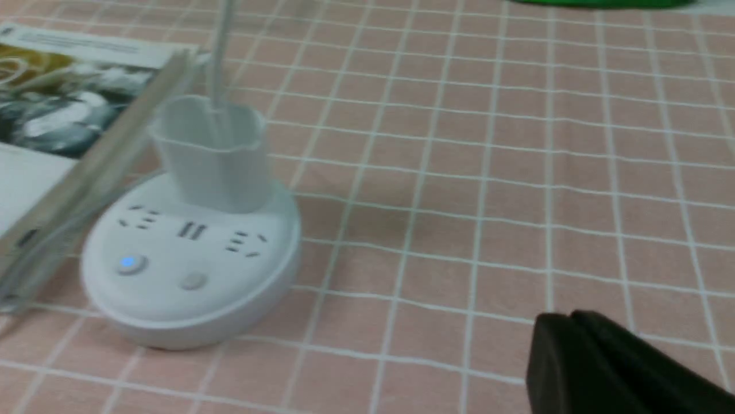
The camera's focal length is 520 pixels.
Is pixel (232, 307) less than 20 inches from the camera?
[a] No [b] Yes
b

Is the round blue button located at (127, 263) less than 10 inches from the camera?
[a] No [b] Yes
a

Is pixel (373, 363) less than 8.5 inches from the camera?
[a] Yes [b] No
b

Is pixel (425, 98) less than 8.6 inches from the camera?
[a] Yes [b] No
b

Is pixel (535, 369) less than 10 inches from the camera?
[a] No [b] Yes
b

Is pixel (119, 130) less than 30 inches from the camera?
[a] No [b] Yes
b

